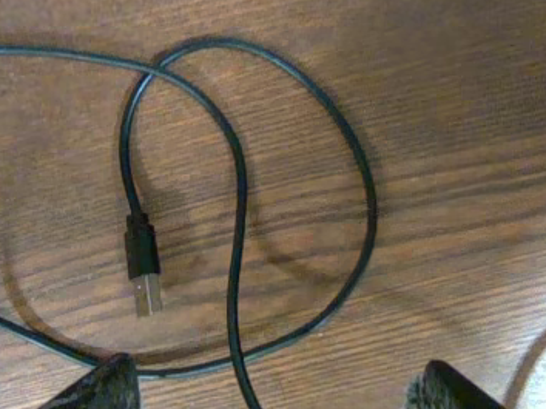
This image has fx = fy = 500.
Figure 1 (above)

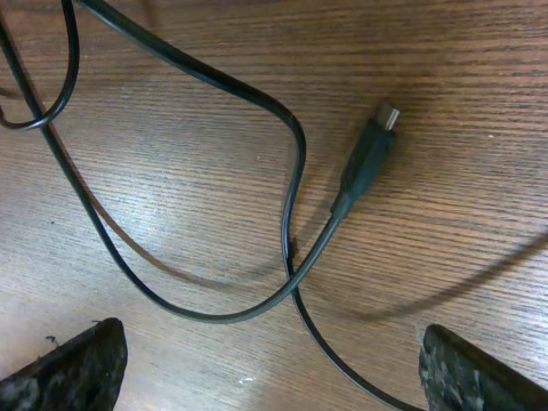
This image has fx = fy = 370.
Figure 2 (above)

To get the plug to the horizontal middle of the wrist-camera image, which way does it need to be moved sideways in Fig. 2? left
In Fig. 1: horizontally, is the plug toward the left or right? left
